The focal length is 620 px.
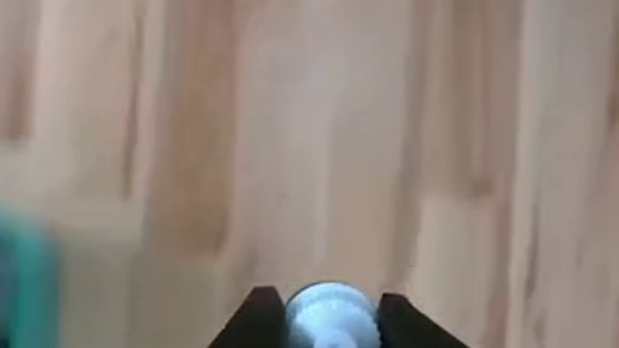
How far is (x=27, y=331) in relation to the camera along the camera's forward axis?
272 mm

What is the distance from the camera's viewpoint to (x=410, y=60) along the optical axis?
11.66 inches

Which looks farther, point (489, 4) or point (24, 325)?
point (489, 4)

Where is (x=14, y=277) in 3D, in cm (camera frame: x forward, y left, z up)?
(27.3, 13.3, -4.7)

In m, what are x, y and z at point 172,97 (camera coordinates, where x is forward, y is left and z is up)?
(0.287, 0.063, 0.035)

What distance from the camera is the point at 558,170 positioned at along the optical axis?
0.974 feet

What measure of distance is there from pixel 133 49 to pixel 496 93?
17.0 centimetres

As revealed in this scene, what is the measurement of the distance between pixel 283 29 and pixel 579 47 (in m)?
0.141

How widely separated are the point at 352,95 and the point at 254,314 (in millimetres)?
209

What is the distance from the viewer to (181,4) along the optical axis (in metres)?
0.291

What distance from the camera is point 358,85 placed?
0.963 feet

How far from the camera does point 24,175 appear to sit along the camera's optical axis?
0.279 m

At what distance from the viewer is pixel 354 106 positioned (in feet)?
0.960

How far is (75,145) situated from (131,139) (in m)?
0.025

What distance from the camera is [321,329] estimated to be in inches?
3.64

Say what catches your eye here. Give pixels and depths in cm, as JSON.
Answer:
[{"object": "food coloring bottle", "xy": [331, 335], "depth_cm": 9.2}]

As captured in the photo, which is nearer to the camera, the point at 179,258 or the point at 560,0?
the point at 179,258
